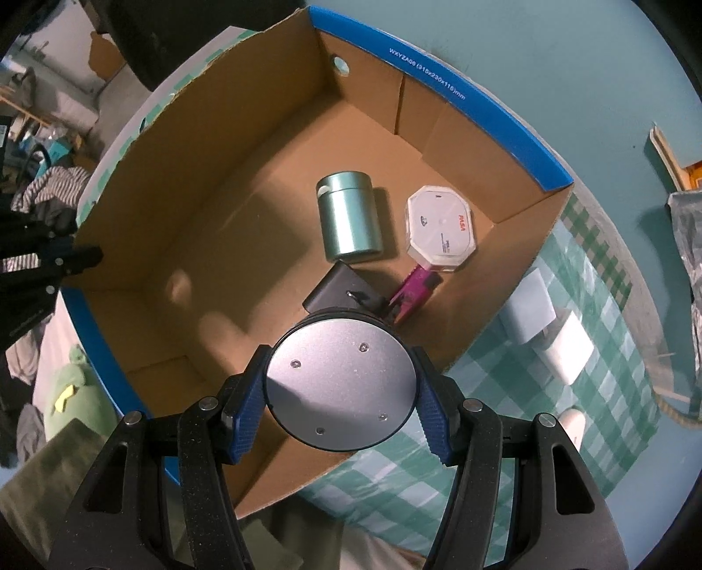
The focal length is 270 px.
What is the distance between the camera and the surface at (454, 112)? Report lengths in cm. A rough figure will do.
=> 14 centimeters.
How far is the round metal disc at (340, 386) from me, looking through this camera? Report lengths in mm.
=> 94 millimeters.
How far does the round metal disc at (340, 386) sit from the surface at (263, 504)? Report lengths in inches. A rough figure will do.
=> 4 inches.
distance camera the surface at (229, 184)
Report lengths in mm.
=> 231 millimeters.
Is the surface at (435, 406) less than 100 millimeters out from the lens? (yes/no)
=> Yes.
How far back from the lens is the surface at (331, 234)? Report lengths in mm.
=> 185 millimeters.
